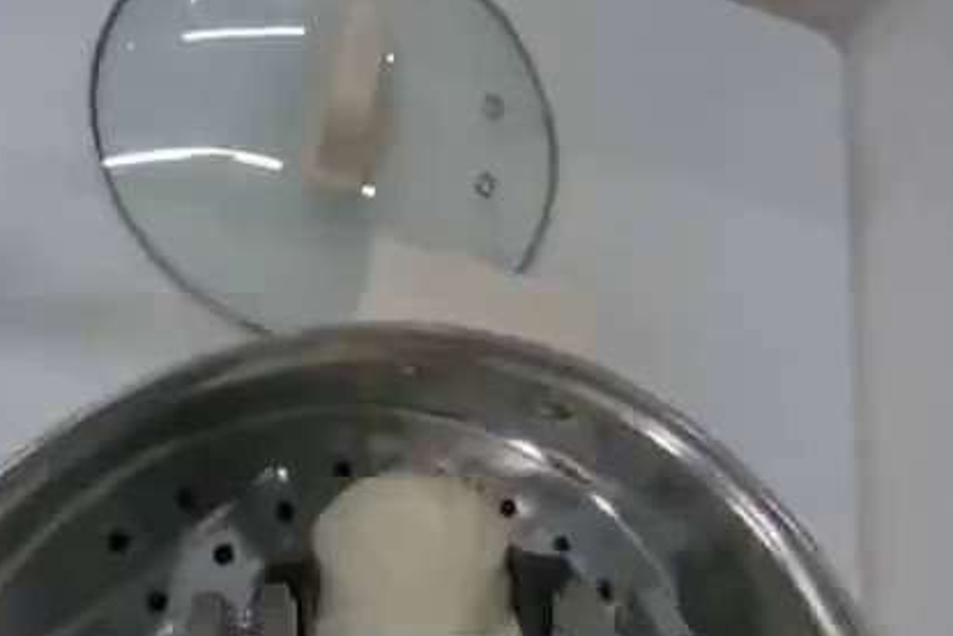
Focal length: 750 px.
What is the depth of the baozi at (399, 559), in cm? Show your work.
Actual span ≈ 4.8 cm
Edges: (317, 561), (508, 557)
Span in the image = √((508 - 317)² + (561 - 557)²) = 191 px
Distance = focal length × actual span / span in the image = 750 × 4.8 / 191 = 18.8 cm
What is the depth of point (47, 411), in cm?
38.9
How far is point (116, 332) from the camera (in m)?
0.408
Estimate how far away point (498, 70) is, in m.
0.504
